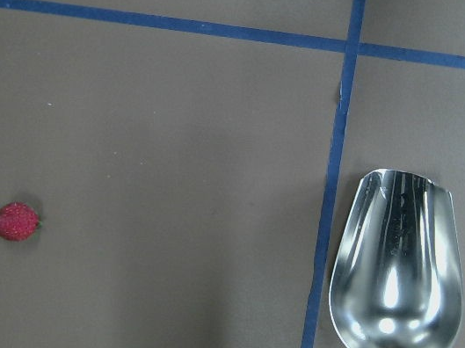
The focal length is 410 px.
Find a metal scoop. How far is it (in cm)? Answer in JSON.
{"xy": [403, 275], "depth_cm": 31.2}
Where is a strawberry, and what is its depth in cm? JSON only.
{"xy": [14, 221], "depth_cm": 31.9}
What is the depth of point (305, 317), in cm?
33.6
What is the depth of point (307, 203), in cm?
33.3
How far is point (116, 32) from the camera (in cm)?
33.5
